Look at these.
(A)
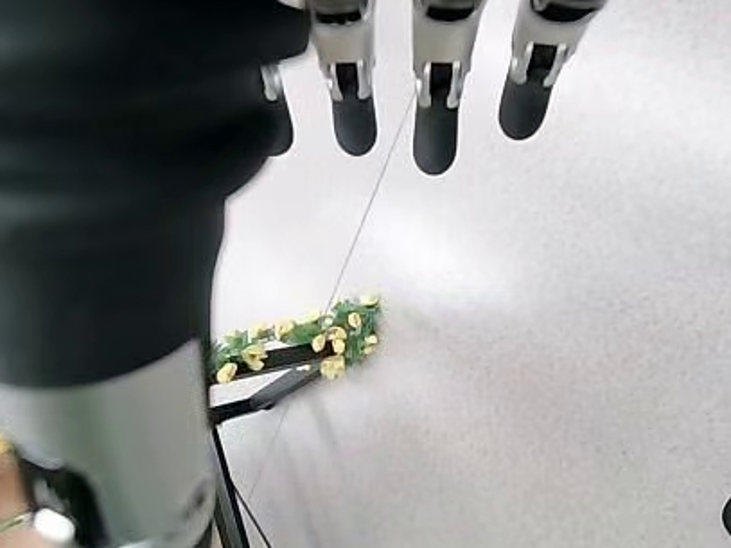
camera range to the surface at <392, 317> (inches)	34.9
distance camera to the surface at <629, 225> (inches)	26.0
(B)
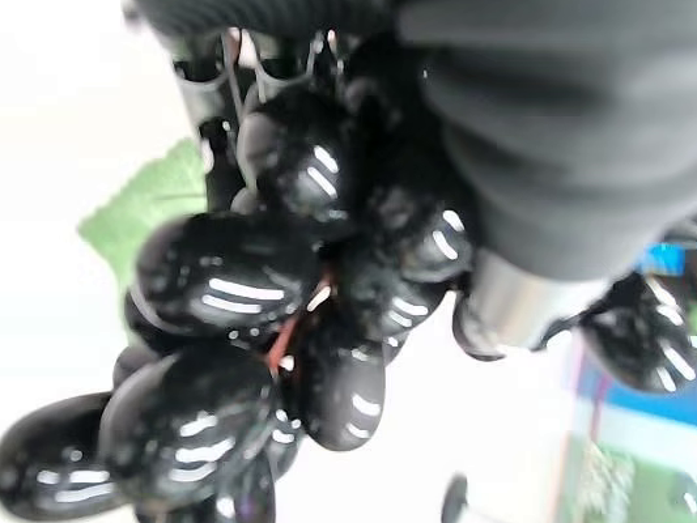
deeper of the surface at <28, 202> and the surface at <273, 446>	surface at <28, 202>
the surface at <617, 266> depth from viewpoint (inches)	2.6
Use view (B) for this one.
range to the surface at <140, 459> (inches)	2.5
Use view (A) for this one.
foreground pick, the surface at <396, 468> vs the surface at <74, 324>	surface at <74, 324>
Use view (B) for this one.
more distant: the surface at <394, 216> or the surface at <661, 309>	surface at <661, 309>
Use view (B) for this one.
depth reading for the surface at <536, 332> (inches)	3.3
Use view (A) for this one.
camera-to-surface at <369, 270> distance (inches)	36.4
